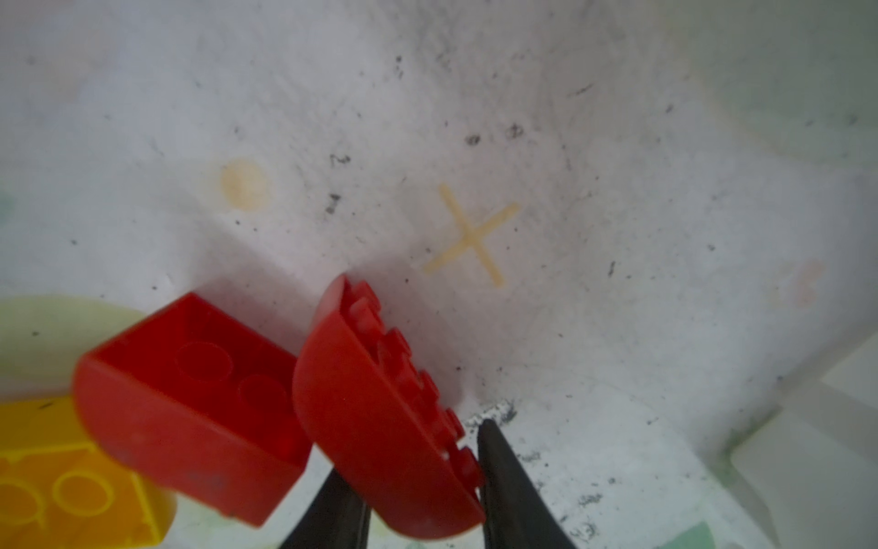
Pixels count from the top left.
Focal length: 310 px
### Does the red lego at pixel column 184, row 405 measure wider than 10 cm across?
no

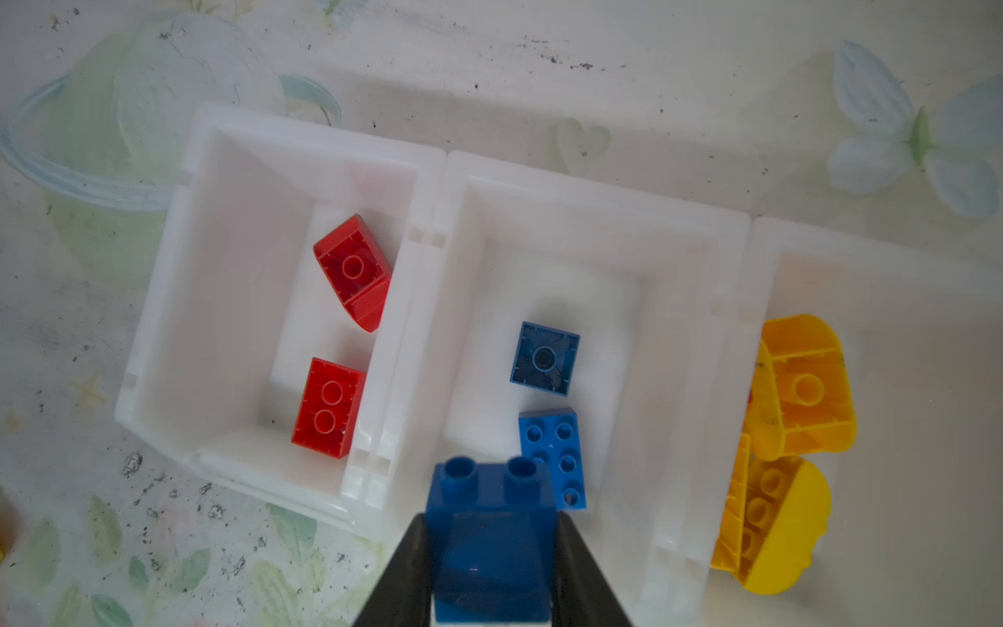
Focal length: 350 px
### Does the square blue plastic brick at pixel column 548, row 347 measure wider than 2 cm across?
yes

